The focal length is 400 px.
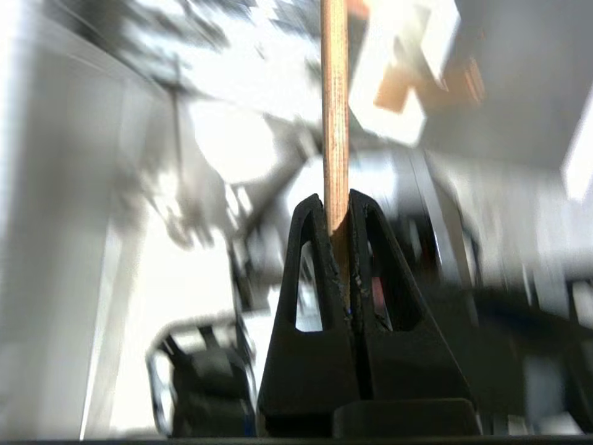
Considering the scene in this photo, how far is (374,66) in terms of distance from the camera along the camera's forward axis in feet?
1.54

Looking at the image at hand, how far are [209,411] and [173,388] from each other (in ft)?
0.20

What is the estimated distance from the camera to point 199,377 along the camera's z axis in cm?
48.7

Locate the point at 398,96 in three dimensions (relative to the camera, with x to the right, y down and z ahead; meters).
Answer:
(0.119, -0.149, 0.478)

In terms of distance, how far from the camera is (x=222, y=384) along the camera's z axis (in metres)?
0.48

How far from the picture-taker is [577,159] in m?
0.30

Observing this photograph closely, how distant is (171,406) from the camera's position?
49.0cm

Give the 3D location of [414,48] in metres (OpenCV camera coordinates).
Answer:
(0.137, -0.202, 0.469)

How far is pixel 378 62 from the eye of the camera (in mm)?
468

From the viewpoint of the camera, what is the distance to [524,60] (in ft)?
1.23

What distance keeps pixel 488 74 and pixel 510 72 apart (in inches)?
1.15

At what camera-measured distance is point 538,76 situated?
1.157ft

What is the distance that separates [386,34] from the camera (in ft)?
1.52

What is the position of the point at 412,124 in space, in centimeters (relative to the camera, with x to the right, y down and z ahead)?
(13.7, -11.6, 48.0)

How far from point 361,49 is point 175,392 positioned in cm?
46.4
